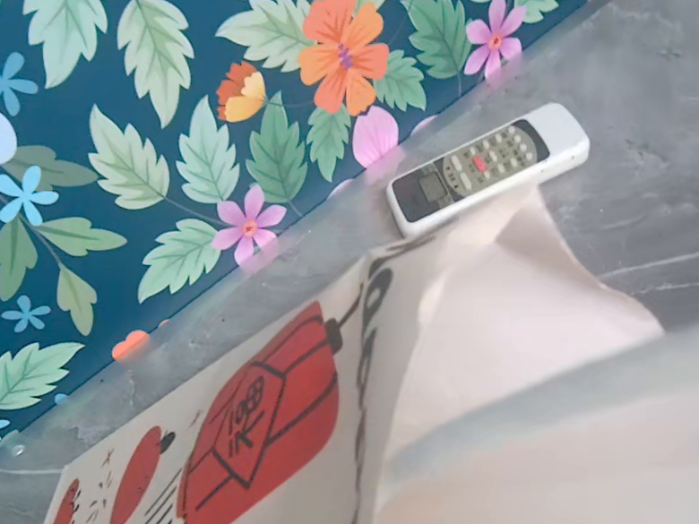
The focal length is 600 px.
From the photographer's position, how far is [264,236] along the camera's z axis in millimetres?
496

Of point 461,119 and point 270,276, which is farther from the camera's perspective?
point 461,119

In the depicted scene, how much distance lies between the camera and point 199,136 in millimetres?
435

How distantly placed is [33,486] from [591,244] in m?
0.401

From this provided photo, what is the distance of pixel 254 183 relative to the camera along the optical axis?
47.1cm

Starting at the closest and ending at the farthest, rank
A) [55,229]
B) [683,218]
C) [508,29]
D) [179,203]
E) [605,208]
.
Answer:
[683,218] → [605,208] → [55,229] → [179,203] → [508,29]

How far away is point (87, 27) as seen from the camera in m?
0.375

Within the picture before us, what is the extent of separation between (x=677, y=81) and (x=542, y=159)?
0.114 m

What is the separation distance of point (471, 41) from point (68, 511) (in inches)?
16.93

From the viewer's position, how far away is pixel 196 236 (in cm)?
46.7

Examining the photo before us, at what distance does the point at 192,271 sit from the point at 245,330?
8.2 centimetres

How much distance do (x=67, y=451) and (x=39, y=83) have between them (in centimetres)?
22.5

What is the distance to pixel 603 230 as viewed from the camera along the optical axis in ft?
1.236

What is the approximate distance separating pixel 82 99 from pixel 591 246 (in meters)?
0.323

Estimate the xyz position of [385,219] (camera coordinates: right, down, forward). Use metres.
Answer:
(0.025, -0.026, 0.446)

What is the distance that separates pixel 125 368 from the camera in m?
0.465

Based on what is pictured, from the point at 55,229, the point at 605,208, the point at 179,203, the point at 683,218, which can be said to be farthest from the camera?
the point at 179,203

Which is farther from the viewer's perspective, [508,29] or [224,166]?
[508,29]

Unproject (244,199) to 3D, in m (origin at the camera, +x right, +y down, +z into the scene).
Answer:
(-0.081, -0.041, 0.473)

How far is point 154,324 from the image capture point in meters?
0.482

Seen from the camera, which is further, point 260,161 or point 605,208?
point 260,161

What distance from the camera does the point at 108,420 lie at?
1.370 ft

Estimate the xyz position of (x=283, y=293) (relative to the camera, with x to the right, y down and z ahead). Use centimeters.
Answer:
(-4.8, 2.4, 43.5)
